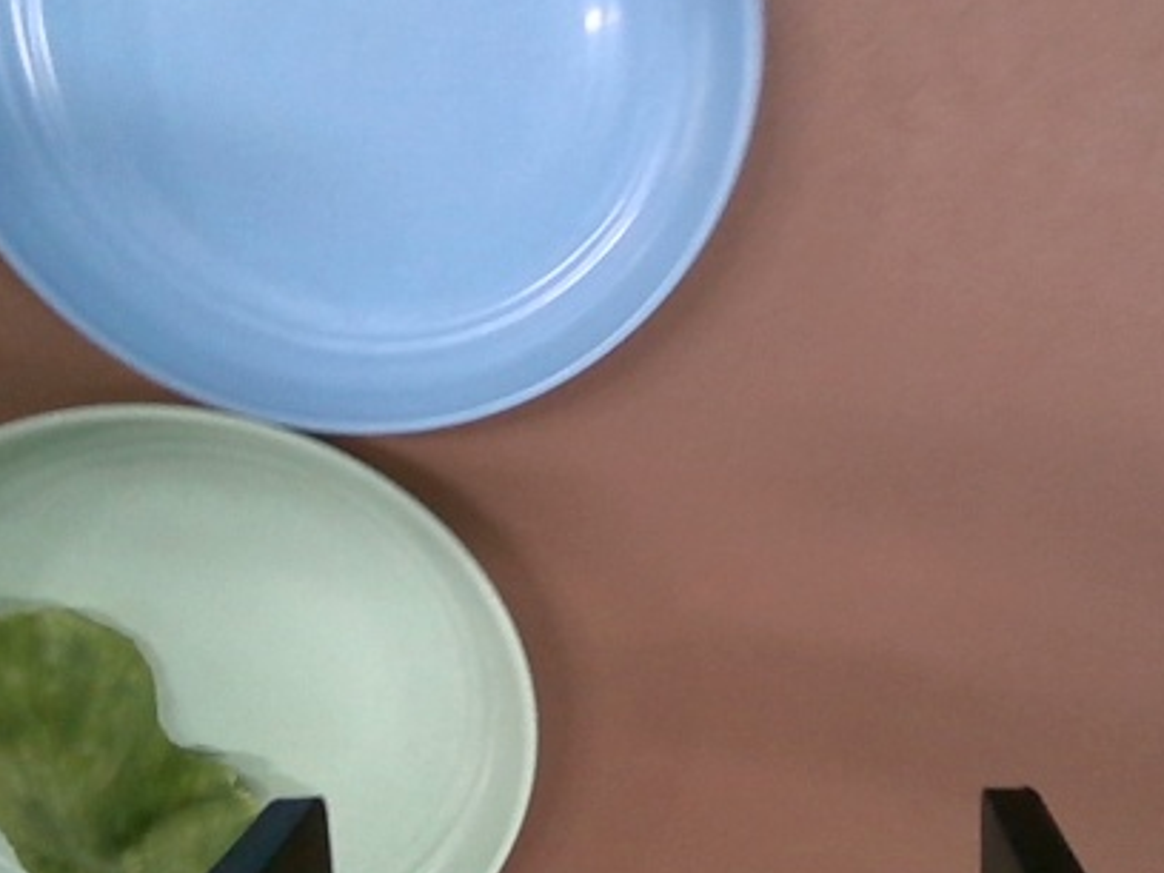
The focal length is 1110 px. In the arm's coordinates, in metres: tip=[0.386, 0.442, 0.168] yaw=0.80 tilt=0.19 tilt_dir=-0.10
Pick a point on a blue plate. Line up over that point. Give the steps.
Blue plate: pixel (332, 41)
Where the gripper would land: (621, 453)
Offset right in the picture ≈ -0.070 m
Offset up in the picture ≈ 0.117 m
Picture right, in the arm's axes = (cos(yaw), sin(yaw)) = (cos(0.80), sin(0.80)) = (0.697, 0.717)
Picture up, in the arm's axes = (-sin(yaw), cos(yaw)) = (-0.717, 0.697)
Move = offset right × picture right + offset up × picture up = -0.070 × (0.697, 0.717) + 0.117 × (-0.717, 0.697) = (-0.133, 0.031) m
Goal = tip + move = (0.386, 0.442) + (-0.133, 0.031) = (0.253, 0.473) m
Distance to move = √((-0.133)² + 0.031²) = 0.137 m
Lined up before moving (within 0.02 m)? 0.137 ≥ 0.02, so no
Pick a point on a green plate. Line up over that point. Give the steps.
Green plate: pixel (332, 643)
Where the gripper would land: (621, 453)
Offset right in the picture ≈ -0.087 m
Offset up in the picture ≈ -0.052 m
Picture right, in the arm's axes = (cos(yaw), sin(yaw)) = (cos(0.80), sin(0.80)) = (0.697, 0.717)
Picture up, in the arm's axes = (-sin(yaw), cos(yaw)) = (-0.717, 0.697)
Move = offset right × picture right + offset up × picture up = -0.087 × (0.697, 0.717) + (-0.052) × (-0.717, 0.697) = (-0.023, -0.099) m
Goal = tip + move = (0.386, 0.442) + (-0.023, -0.099) = (0.363, 0.343) m
Distance to move = √((-0.023)² + (-0.099)²) = 0.102 m
Lined up before moving (within 0.02 m)? 0.102 ≥ 0.02, so no
